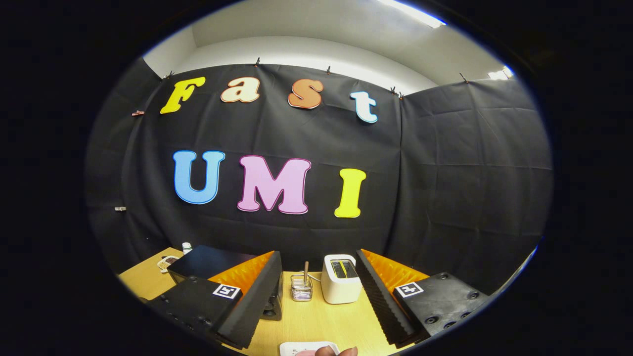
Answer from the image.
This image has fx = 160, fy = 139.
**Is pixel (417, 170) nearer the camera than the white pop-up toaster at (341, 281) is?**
No.

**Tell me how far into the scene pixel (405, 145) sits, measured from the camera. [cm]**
96.4 centimeters.

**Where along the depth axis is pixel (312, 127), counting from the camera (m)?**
0.808 meters.

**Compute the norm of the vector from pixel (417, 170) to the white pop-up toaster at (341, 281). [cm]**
84.8 centimeters.

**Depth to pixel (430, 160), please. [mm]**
816 millimeters.

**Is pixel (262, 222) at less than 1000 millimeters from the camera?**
Yes.

